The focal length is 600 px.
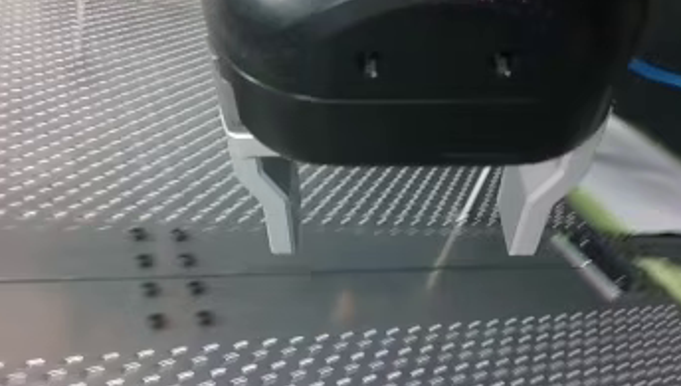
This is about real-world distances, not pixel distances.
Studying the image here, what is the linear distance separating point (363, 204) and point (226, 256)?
175 millimetres

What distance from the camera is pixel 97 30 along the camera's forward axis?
753 mm

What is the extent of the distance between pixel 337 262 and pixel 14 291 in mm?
237

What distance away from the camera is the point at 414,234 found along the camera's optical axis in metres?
0.58

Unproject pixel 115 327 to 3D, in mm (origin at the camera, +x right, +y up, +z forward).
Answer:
(-141, -85, 381)

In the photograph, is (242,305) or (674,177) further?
(674,177)

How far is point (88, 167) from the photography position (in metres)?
0.51

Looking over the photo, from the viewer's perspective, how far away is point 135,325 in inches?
15.20

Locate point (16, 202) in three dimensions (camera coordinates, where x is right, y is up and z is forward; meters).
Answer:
(-0.238, -0.008, 0.451)

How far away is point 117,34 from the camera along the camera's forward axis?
75.9cm

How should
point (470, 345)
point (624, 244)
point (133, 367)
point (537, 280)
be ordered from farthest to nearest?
point (624, 244) > point (537, 280) > point (470, 345) > point (133, 367)

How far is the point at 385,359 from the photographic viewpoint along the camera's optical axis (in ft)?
1.40

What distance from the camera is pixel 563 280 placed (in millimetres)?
592

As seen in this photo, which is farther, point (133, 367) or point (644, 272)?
point (644, 272)

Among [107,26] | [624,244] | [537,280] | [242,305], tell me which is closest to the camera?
[242,305]

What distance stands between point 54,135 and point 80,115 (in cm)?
4.6

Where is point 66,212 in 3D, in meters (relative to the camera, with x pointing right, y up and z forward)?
(-0.205, -0.015, 0.457)

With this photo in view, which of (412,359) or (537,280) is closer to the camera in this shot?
(412,359)

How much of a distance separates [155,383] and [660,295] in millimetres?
521

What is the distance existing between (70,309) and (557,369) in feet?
1.19

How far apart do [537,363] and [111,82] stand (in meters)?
0.51

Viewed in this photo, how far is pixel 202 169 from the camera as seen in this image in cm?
56.5

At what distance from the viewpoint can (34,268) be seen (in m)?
0.40
